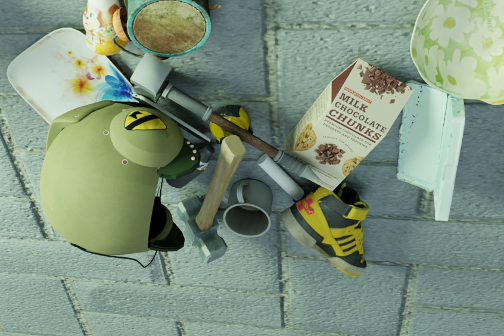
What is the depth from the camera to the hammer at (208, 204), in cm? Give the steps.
Edge pixels: (230, 135), (205, 262)
Real size parallel to the image plane ≈ 21.1 cm
Size in pixels = sqrt((230 - 205)^2 + (262 - 135)^2) = 129 px
Focal length ≈ 550 px
Depth = focal length * real size / size in pixels = 550 * 21.1 / 129 = 90.0 cm
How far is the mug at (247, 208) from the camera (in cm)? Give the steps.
Edge pixels: (248, 178), (248, 237)
Real size parallel to the image plane ≈ 10.5 cm
Size in pixels = 237 - 178 = 59 px
Depth = focal length * real size / size in pixels = 550 * 10.5 / 59 = 97.9 cm
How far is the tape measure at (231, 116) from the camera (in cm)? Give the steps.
Edge pixels: (209, 129), (249, 116)
Real size parallel to the image plane ≈ 6.8 cm
Size in pixels = sqrt((249 - 209)^2 + (129 - 116)^2) = 42 px
Depth = focal length * real size / size in pixels = 550 * 6.8 / 42 = 89.0 cm
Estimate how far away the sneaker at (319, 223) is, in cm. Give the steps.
Edge pixels: (344, 182), (344, 272)
Real size parallel to the image plane ≈ 15.9 cm
Size in pixels = 272 - 182 = 90 px
Depth = focal length * real size / size in pixels = 550 * 15.9 / 90 = 97.2 cm
